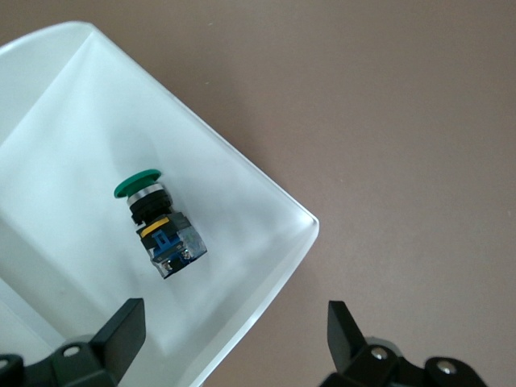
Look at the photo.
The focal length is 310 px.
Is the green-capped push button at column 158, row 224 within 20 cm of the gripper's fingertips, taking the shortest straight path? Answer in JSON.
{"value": true}
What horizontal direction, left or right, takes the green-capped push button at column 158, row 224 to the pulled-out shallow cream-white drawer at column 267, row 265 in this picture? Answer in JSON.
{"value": "right"}
